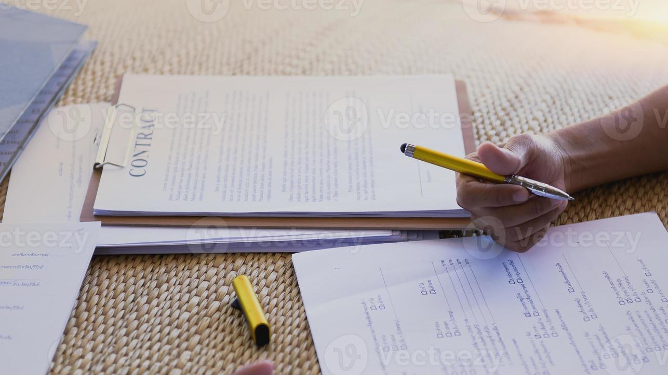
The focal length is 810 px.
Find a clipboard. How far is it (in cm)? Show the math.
Location: (265, 222)
Edge pixels: (85, 195), (470, 219)
Apparent size = √((470 − 85)² + (219 − 195)²) = 386 px
Actual size ≈ 30.2 cm
Depth = focal length × actual size / apparent size = 810 × 30.2 / 386 = 63.4 cm
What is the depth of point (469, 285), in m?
0.59
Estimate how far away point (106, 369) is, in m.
0.53
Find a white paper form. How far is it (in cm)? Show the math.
Location: (284, 147)
Edge pixels: (119, 150), (461, 141)
Apparent size = √((461 − 119)² + (150 − 141)²) = 342 px
Actual size ≈ 29.1 cm
Depth = focal length × actual size / apparent size = 810 × 29.1 / 342 = 68.9 cm
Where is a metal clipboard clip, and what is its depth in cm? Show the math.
Location: (108, 139)
Edge pixels: (102, 168), (123, 103)
Apparent size = √((123 − 102)² + (168 − 103)²) = 68 px
Actual size ≈ 5.7 cm
Depth = focal length × actual size / apparent size = 810 × 5.7 / 68 = 67.9 cm
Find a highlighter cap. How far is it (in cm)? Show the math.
Location: (252, 310)
Edge pixels: (238, 276), (265, 345)
Apparent size = √((265 − 238)² + (345 − 276)²) = 74 px
Actual size ≈ 5.1 cm
Depth = focal length × actual size / apparent size = 810 × 5.1 / 74 = 55.8 cm
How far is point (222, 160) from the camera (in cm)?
67.0
